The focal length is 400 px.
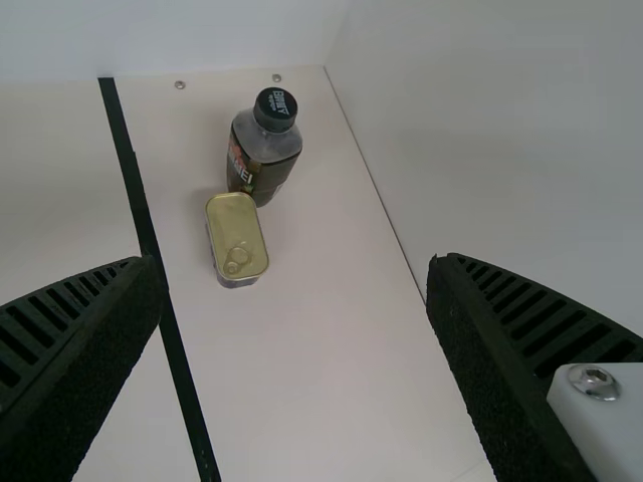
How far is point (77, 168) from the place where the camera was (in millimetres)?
450

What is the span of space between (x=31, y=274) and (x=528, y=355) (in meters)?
0.465

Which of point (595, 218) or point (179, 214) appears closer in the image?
point (595, 218)

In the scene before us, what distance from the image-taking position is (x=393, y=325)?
50.0 centimetres

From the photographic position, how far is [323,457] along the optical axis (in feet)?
1.371

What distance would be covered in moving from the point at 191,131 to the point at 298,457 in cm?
41.1

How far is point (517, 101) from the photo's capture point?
348 millimetres

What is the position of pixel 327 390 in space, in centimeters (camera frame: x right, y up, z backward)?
(0.5, -16.9, -44.6)

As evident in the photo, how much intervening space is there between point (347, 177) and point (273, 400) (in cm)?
30.9

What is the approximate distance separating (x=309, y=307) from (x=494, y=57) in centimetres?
32.4

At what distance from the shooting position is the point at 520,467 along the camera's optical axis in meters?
0.064

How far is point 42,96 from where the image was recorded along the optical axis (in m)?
0.467

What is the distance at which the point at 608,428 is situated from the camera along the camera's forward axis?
0.178 ft

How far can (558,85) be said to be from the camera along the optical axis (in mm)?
313

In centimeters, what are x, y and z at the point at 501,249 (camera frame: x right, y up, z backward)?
(18.3, -0.9, -40.1)

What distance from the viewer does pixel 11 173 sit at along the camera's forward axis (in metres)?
0.426

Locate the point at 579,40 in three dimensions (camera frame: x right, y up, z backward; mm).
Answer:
(192, 150, -292)

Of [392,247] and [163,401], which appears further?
[392,247]

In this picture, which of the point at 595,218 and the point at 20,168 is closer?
the point at 595,218

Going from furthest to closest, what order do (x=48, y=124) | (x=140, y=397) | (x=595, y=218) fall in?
(x=48, y=124) > (x=140, y=397) > (x=595, y=218)

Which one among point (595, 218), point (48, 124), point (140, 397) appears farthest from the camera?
point (48, 124)

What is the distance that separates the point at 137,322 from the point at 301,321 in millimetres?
374

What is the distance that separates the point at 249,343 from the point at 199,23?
0.390 m
